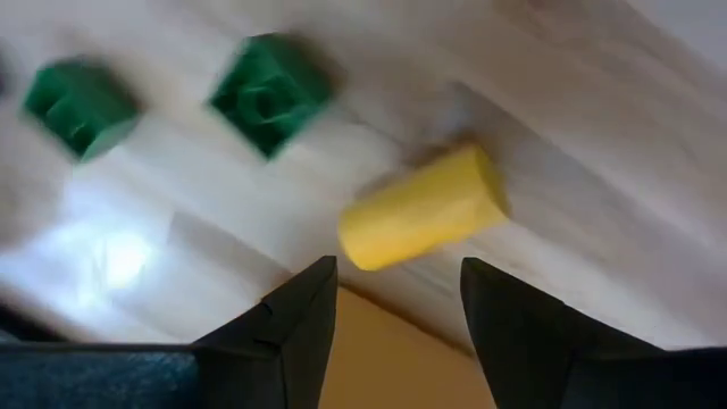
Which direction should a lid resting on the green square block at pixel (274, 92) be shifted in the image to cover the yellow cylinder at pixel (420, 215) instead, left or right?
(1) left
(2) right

2

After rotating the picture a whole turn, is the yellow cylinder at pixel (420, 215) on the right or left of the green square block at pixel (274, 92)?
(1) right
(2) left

1

